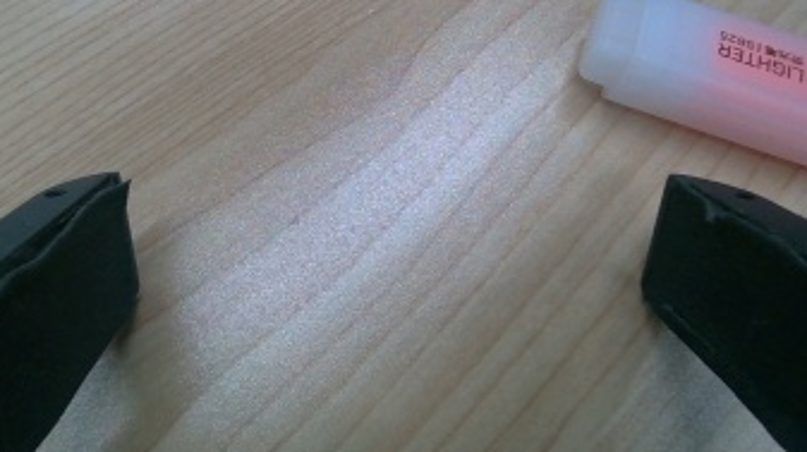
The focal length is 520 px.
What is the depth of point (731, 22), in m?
0.103
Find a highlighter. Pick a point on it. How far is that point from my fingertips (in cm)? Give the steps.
Where the fingertips would meet: at (403, 210), depth ≈ 11.2 cm
Highlighter: at (729, 75), depth ≈ 9.9 cm
Forward = object depth − fingertip depth = 9.9 − 11.2 = -1.3 cm
Right of the fingertips ≈ 6.1 cm
Down from the fingertips ≈ -2.6 cm
Total distance = √(forward² + right² + down²) = √((-1.3)² + 6.1² + (-2.6)²) = 6.8 cm
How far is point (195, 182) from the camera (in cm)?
10.4
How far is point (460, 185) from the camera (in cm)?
10.4
